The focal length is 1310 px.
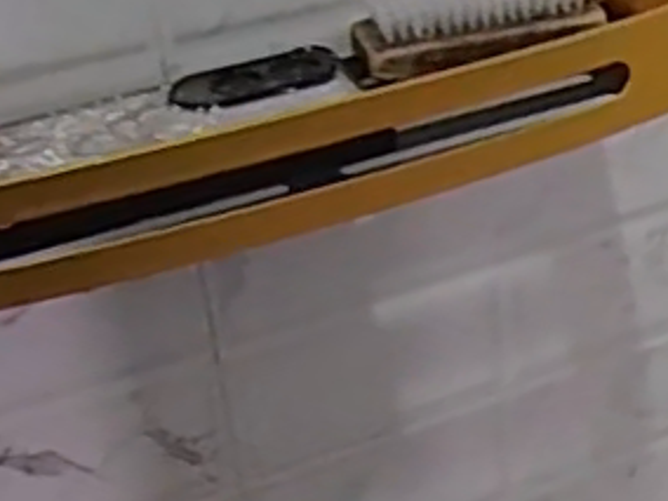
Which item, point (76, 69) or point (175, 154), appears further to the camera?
point (76, 69)

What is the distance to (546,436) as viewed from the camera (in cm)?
72.3

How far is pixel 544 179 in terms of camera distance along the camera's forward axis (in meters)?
0.65

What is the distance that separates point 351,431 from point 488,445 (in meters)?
0.09

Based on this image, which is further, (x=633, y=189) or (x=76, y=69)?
(x=633, y=189)

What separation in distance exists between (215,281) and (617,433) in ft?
0.90

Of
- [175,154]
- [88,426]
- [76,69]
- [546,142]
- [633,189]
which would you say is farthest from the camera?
[633,189]

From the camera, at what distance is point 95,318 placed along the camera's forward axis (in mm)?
582

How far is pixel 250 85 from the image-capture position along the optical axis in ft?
1.73

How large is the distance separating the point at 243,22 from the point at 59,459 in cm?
21.8

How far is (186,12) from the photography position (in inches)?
21.42

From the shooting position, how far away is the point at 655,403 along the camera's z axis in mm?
749

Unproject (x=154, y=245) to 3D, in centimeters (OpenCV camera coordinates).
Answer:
(-5.9, -0.2, 43.5)

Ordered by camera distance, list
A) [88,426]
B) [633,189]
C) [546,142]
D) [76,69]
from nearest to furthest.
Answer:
[546,142]
[76,69]
[88,426]
[633,189]

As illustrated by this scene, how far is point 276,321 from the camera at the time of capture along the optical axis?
62.4 cm

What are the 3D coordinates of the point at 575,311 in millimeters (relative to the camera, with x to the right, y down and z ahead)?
(128, 33, 690)

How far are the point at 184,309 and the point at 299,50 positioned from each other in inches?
5.26

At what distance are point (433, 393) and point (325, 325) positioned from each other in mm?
79

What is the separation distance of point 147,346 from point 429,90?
20.8 centimetres

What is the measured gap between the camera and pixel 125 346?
0.60m

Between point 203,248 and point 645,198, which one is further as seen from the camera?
point 645,198

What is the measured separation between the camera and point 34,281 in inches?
16.79

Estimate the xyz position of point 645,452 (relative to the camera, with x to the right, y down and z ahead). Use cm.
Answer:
(18.2, 11.9, 76.3)
